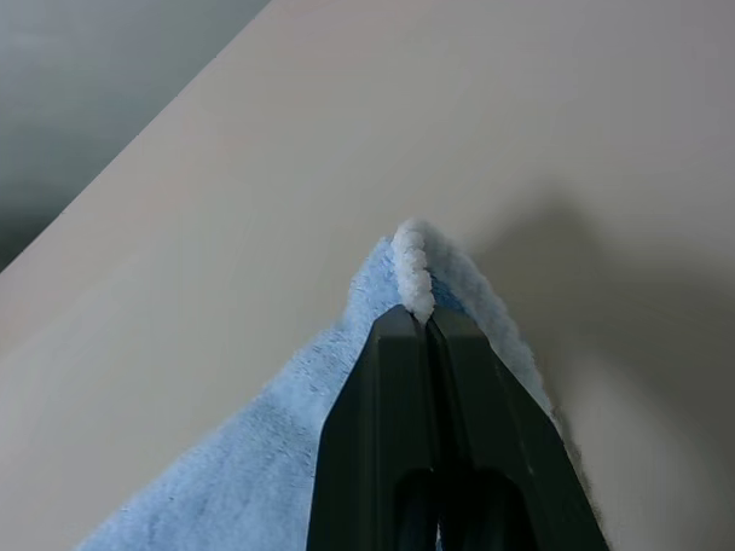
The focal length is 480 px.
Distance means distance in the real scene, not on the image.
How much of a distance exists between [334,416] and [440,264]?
0.047 meters

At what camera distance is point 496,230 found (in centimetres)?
15.5

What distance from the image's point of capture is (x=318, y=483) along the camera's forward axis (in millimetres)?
61

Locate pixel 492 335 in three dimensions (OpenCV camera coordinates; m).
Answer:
(0.030, 0.014, 0.115)

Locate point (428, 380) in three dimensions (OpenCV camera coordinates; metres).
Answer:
(0.009, 0.015, 0.071)

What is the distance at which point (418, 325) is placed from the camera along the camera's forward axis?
84 mm

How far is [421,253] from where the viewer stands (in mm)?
98

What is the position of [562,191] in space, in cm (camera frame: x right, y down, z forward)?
(6.0, -2.6, 14.7)

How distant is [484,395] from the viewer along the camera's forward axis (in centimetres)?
6.7

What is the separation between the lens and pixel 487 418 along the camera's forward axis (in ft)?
0.210

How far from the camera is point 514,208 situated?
15.5cm

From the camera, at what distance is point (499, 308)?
120 mm

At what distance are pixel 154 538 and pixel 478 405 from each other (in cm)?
15.6

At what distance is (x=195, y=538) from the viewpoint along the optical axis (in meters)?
0.157
